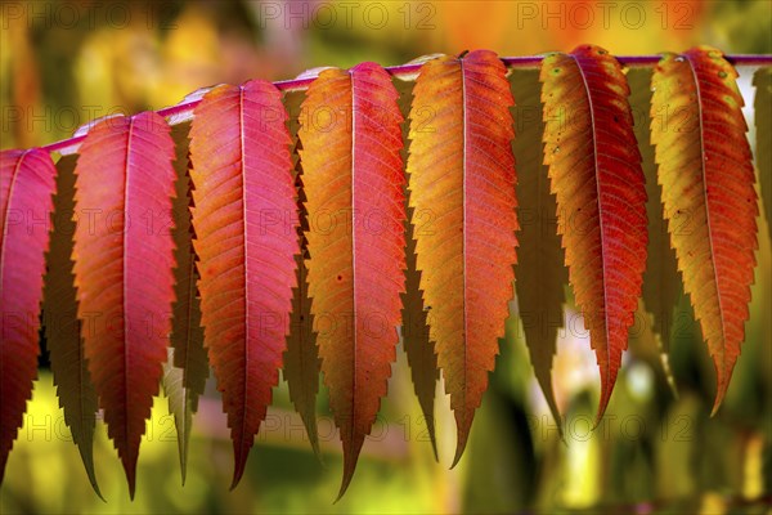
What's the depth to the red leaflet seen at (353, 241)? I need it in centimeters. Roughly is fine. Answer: 33 cm.
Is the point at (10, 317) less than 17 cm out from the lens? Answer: No
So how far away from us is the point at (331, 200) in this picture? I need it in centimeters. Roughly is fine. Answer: That's 33 cm.
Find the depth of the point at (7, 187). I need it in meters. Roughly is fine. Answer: Somewhere near 0.34 m.
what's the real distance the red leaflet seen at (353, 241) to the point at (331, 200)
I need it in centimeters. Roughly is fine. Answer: ~1 cm
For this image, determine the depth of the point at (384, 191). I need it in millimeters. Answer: About 327 mm from the camera.
